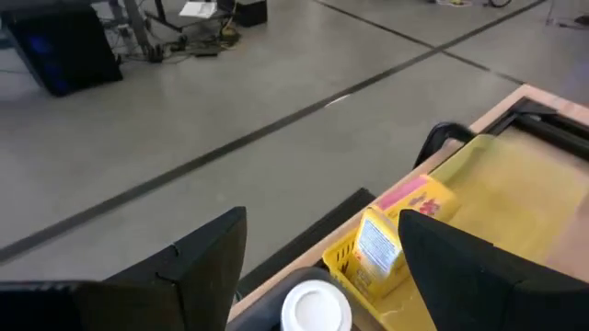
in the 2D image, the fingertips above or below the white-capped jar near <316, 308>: Above.
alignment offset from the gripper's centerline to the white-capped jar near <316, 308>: 2 millimeters right; 94 millimeters down.
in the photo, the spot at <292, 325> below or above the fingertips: Below.
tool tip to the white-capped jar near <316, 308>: 107 millimeters.
